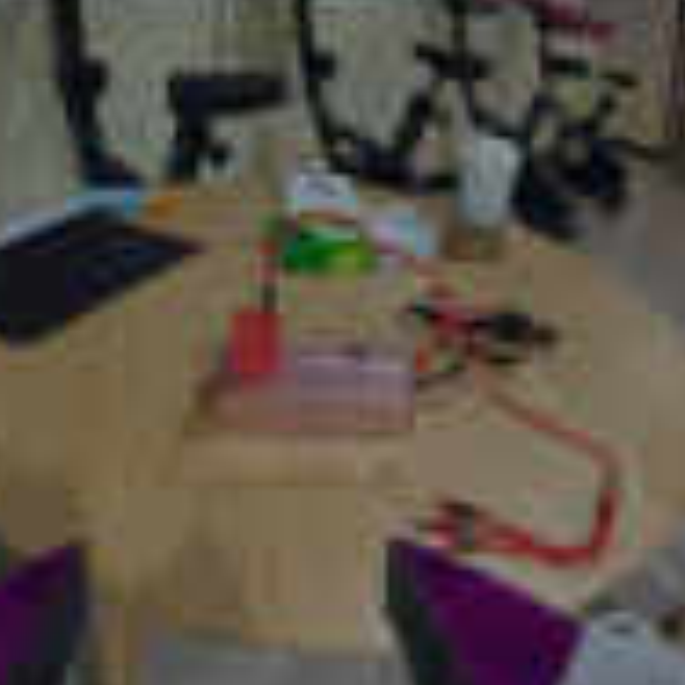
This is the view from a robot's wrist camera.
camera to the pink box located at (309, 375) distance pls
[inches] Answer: about 19.9 in
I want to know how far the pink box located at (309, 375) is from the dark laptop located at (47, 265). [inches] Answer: about 14.8 in
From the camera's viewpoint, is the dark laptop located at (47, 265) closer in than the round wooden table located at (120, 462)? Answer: no
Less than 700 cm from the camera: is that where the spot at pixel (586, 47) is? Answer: yes
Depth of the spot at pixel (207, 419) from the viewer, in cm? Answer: about 48.4 cm
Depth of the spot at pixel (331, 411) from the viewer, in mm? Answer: about 483 mm
